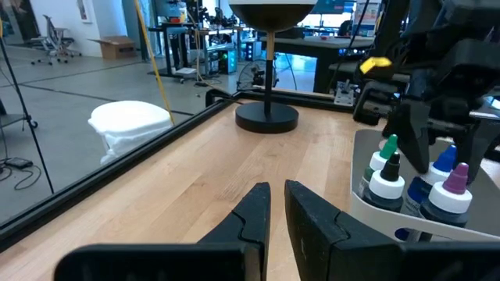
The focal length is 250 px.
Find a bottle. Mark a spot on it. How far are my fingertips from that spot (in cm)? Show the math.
Where the fingertips would meet: at (275, 187), depth ≈ 11.0 cm
Bottle: at (383, 193), depth ≈ 23.1 cm
Forward = object depth − fingertip depth = 23.1 − 11.0 = 12.1 cm
Right of the fingertips ≈ 11.0 cm
Down from the fingertips ≈ 2.8 cm
Distance = √(forward² + right² + down²) = √(12.1² + 11.0² + 2.8²) = 16.6 cm
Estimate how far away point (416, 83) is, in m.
0.319
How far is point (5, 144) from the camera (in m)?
2.233
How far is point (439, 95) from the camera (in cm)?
28.5
